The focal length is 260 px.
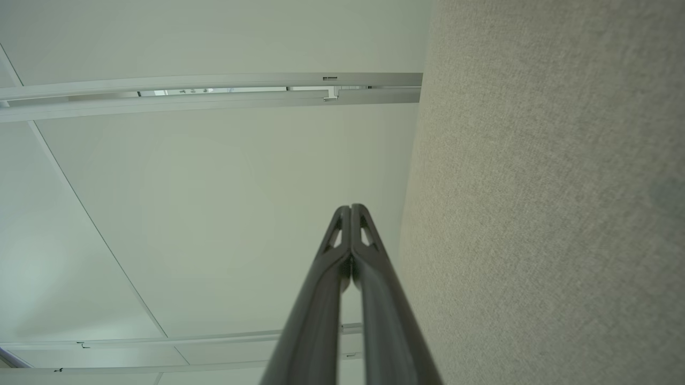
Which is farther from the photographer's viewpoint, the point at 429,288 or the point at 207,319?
the point at 207,319

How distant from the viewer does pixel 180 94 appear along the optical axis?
2.151ft

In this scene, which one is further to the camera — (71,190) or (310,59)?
(71,190)

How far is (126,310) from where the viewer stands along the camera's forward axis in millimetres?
1025

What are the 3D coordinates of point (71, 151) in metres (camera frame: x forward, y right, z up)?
(0.702, -0.756, 0.115)

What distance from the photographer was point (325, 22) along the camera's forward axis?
0.595 meters

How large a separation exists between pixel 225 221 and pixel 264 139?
1.025ft

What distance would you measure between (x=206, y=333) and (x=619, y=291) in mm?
1356

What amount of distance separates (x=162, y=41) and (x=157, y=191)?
415mm

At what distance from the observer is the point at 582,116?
0.417 ft

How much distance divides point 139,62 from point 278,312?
95.8cm

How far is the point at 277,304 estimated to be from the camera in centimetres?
105.6

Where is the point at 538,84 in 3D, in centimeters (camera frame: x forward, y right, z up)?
(15.2, 11.6, 6.4)

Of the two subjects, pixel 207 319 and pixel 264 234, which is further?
pixel 207 319

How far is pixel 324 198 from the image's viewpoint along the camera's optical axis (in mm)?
827

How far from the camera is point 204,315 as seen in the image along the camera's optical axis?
1.061 m

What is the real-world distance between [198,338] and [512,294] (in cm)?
133.3

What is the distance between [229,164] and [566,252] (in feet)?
2.509

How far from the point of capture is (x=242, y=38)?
23.88 inches

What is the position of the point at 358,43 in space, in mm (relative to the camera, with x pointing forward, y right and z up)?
(619, 39, 354)

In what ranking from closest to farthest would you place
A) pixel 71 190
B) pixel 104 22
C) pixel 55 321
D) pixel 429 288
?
pixel 429 288 < pixel 104 22 < pixel 71 190 < pixel 55 321

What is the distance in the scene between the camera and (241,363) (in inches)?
47.48

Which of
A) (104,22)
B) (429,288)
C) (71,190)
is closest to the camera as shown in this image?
(429,288)
